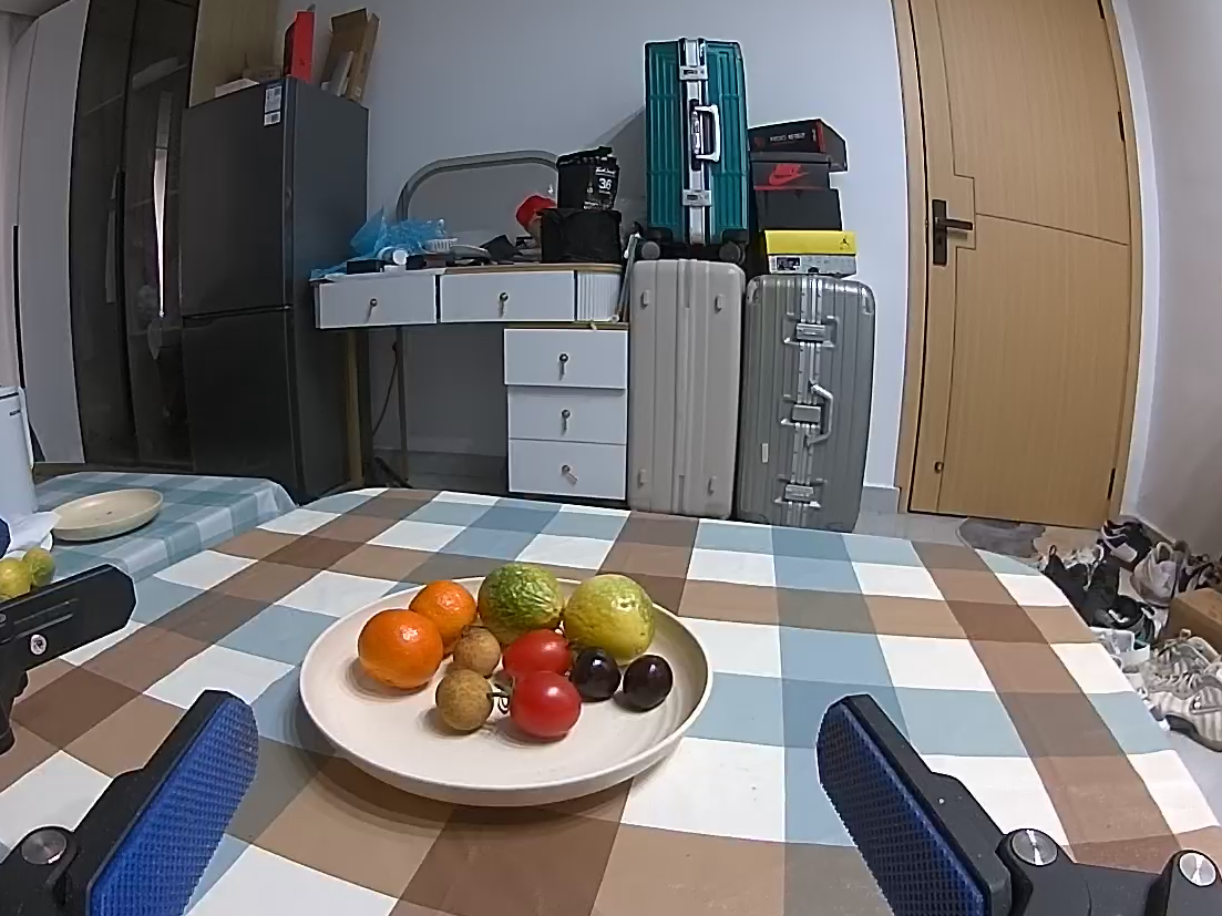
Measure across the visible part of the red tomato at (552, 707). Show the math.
Actual size ≈ 3.0 cm
Endpoints: (512, 694), (578, 716)
Size in the image = √((578 - 512)² + (716 - 694)²) = 70 px
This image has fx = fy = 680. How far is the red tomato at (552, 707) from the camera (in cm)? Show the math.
Depth = focal length × actual size / size in the image = 680 × 3.0 / 70 = 29.1 cm
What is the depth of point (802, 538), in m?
0.54
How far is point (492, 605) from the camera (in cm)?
35.5
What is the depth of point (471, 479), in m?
2.28
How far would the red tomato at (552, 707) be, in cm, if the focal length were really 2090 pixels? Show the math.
Depth = focal length × actual size / size in the image = 2090 × 3.0 / 70 = 89.6 cm
